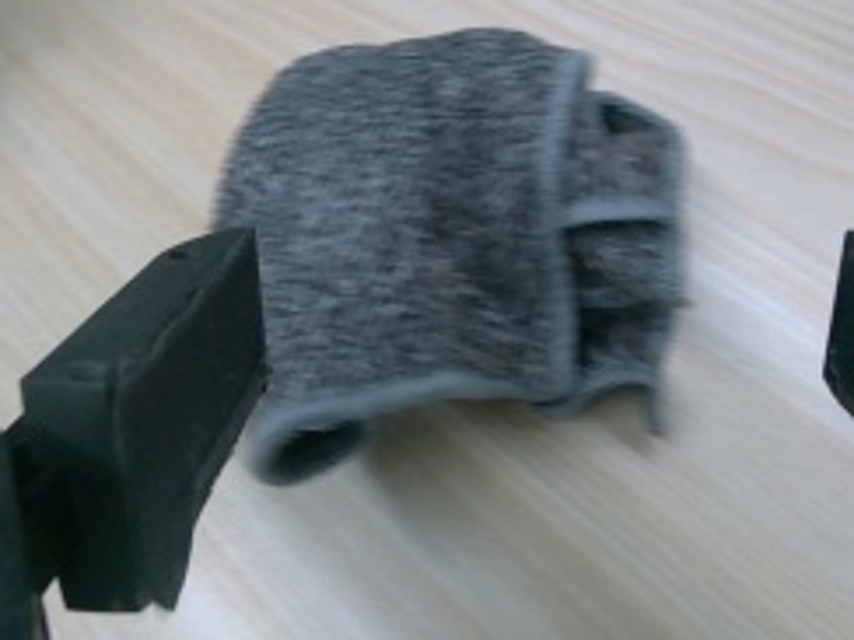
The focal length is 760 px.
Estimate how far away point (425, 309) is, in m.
0.149
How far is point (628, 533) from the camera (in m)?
0.167
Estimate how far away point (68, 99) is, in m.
0.266
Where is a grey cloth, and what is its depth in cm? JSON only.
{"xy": [449, 187], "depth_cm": 15.1}
